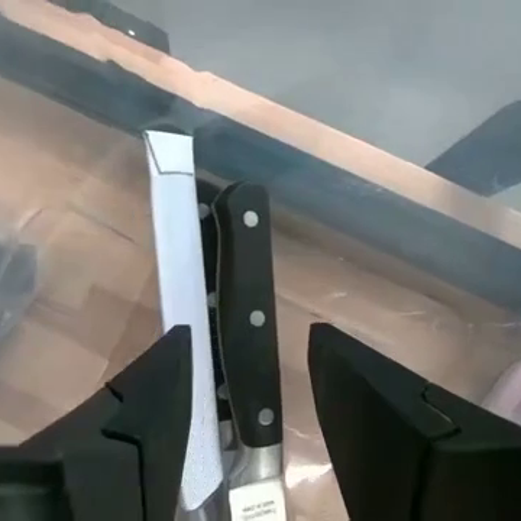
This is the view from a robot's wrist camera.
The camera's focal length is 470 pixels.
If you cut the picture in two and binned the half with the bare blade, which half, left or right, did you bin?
Left.
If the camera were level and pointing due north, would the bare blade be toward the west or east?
West.
